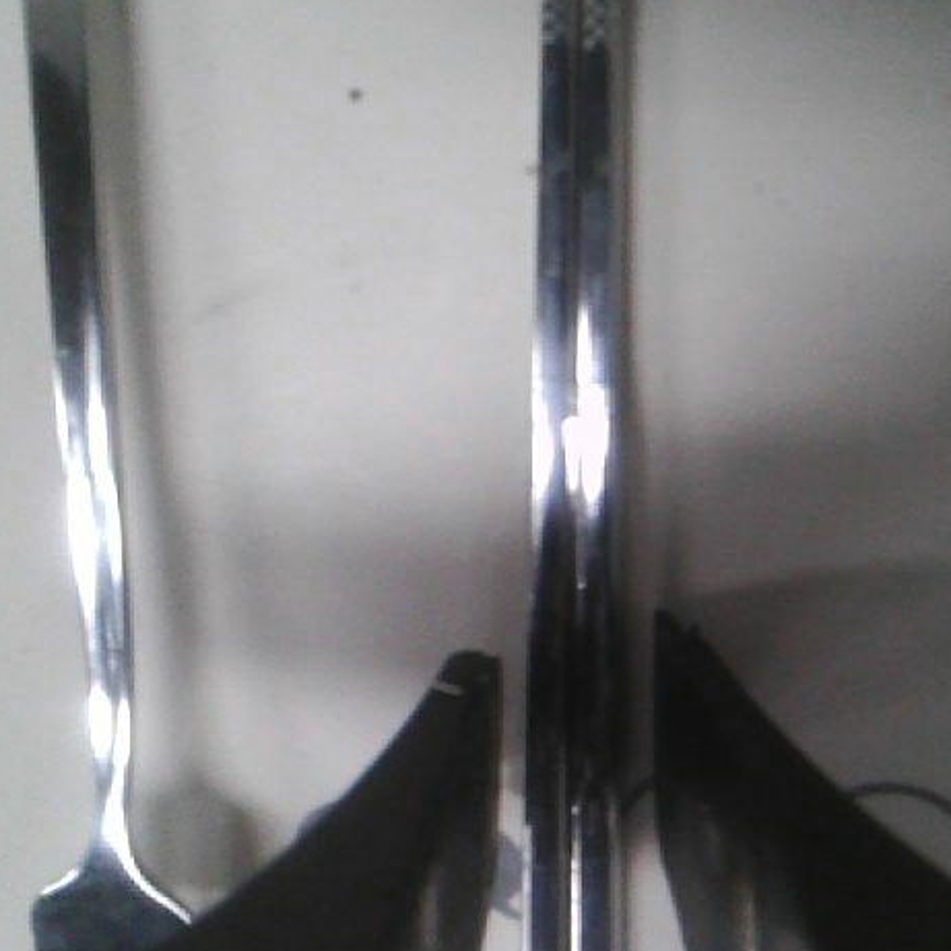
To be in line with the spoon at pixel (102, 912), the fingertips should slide 2.4 inches left.
